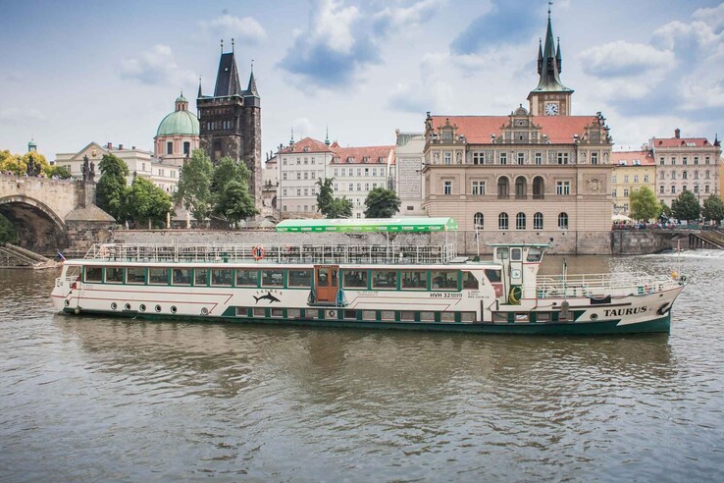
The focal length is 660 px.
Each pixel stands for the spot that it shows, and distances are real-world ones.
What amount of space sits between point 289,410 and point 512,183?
6614 cm

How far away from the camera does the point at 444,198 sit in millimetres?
79671

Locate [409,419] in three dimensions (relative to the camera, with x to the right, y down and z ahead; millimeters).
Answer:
(1170, 4385, 16339)

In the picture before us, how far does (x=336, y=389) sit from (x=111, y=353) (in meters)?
9.57

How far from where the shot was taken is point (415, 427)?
623 inches

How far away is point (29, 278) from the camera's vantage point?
4987 cm

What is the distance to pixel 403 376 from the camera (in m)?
20.3

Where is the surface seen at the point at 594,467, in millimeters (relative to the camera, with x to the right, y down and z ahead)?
(4819, 4680, 13795)

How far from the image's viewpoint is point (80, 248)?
233 ft

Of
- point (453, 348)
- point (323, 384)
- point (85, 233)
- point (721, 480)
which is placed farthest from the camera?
point (85, 233)

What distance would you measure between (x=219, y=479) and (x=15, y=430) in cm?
608

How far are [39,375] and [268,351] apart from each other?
7.47 m

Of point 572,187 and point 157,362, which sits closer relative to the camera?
point 157,362

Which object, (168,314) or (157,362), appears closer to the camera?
(157,362)

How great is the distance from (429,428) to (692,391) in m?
8.36

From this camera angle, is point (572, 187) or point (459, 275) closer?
point (459, 275)

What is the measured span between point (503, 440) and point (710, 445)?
4.54 meters

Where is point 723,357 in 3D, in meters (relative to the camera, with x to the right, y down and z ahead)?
(12.30, 3.96, 22.80)

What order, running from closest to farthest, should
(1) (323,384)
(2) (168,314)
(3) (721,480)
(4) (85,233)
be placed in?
(3) (721,480)
(1) (323,384)
(2) (168,314)
(4) (85,233)

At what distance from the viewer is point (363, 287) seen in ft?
90.2

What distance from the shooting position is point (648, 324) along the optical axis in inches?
1016

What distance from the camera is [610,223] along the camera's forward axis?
259ft

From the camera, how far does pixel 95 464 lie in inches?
542
